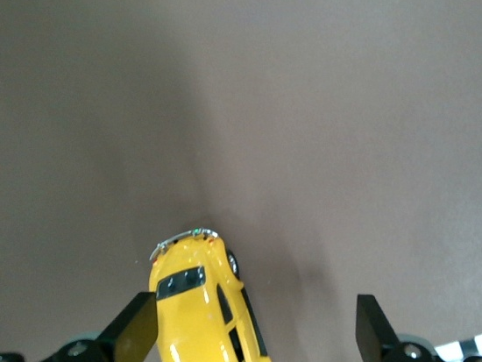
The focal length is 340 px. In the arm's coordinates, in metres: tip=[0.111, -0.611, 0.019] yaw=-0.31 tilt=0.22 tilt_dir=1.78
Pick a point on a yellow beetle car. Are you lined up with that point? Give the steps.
Yellow beetle car: pixel (211, 345)
Going straight down, the gripper lands at: (268, 287)
Gap right in the image ≈ -0.021 m
Gap up in the image ≈ -0.018 m
Image right, in the arm's axes = (cos(yaw), sin(yaw)) = (cos(-0.31), sin(-0.31)) = (0.952, -0.305)
Image up, in the arm's axes = (-sin(yaw), cos(yaw)) = (0.305, 0.952)
Move = gap right × image right + gap up × image up = -0.021 × (0.952, -0.305) + (-0.018) × (0.305, 0.952) = (-0.025, -0.011) m
New position = tip + move = (0.111, -0.611) + (-0.025, -0.011) = (0.086, -0.622) m
Distance to move = √((-0.025)² + (-0.011)²) = 0.027 m
Lined up (within 0.02 m)? 0.027 ≥ 0.02, so no
